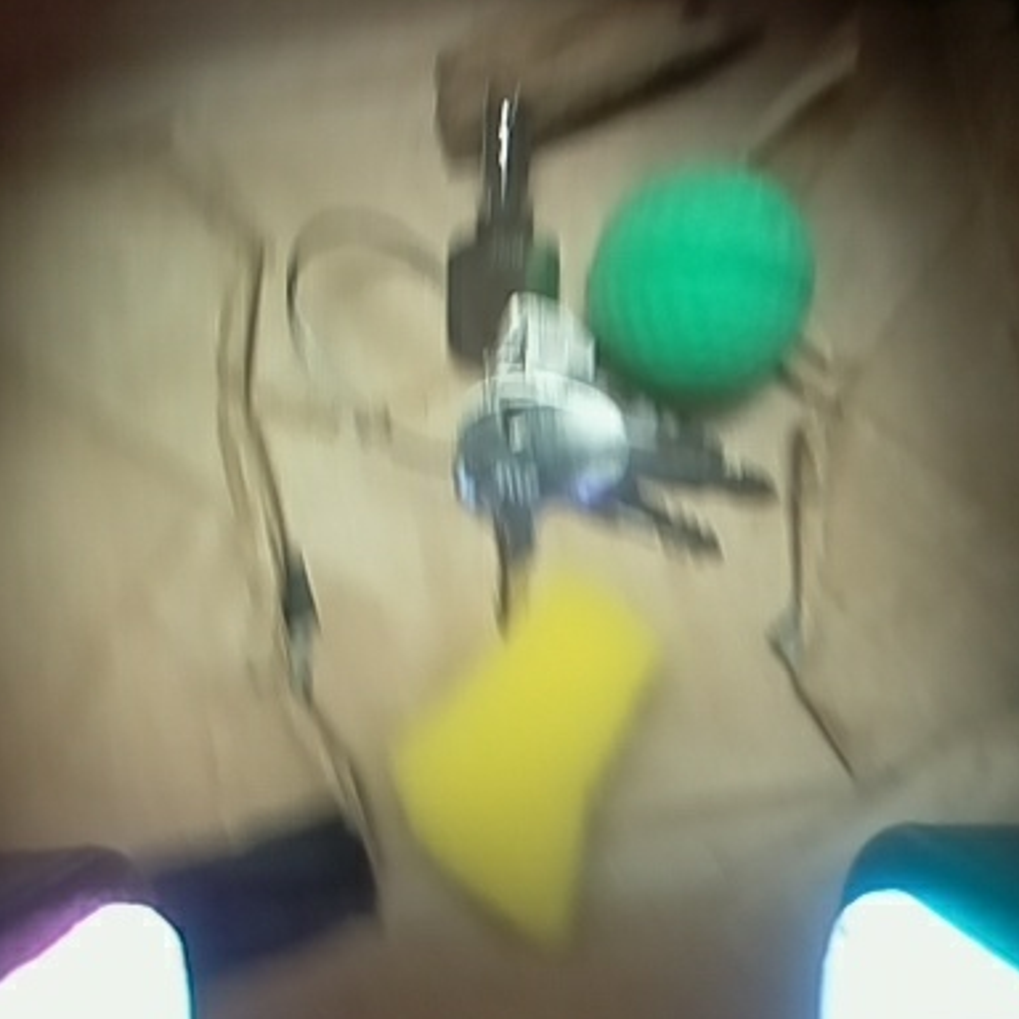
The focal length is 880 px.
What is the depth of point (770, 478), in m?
0.179
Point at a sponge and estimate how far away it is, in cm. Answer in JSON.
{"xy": [529, 747], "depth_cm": 16.2}
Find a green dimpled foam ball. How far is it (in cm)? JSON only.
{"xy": [699, 293], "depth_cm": 14.6}
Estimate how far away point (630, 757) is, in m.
0.178
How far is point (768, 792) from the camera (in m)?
0.176
